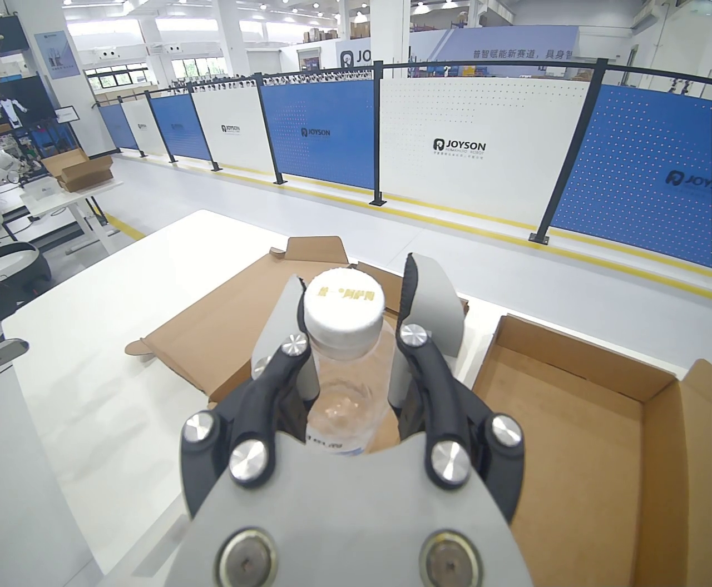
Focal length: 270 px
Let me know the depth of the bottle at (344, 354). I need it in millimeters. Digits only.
100
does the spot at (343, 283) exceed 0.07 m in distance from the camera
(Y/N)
Y
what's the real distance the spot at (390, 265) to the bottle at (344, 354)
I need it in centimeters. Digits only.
181.8
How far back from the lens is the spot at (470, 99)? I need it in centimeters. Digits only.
164.5
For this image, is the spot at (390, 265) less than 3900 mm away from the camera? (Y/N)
Y
